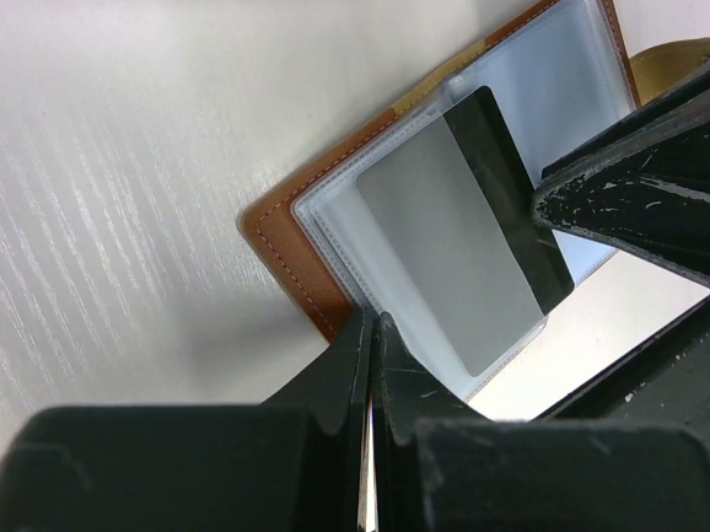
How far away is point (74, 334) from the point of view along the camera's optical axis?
116 millimetres

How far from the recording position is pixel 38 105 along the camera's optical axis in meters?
0.11

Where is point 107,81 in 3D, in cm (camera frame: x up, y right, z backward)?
(4.3, -5.8, -11.2)

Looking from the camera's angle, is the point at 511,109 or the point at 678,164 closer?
the point at 678,164

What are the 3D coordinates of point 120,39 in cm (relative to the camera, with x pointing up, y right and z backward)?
(5.3, -5.5, -11.2)

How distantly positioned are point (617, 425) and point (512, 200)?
14.0 cm

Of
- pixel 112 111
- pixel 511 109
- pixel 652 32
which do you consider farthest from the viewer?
pixel 652 32

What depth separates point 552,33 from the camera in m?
0.16

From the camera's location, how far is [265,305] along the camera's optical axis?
138 mm

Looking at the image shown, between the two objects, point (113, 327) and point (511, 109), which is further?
point (511, 109)

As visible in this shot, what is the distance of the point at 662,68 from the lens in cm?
18.3

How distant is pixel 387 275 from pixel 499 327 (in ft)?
0.17

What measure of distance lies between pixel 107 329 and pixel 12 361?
0.066 ft

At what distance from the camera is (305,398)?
81 mm

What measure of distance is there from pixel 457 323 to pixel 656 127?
0.270 feet

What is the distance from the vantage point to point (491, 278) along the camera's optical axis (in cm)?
16.6

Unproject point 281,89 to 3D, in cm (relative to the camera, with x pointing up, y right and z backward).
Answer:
(4.9, -2.0, -13.2)

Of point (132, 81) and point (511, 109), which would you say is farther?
point (511, 109)

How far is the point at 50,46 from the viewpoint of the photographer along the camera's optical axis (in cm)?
10.6

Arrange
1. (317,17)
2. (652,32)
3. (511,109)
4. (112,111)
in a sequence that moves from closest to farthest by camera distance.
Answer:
1. (112,111)
2. (317,17)
3. (511,109)
4. (652,32)

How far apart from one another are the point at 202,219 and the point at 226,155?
1.8cm

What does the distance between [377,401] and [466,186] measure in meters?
0.09

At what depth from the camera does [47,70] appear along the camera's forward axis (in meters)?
0.11
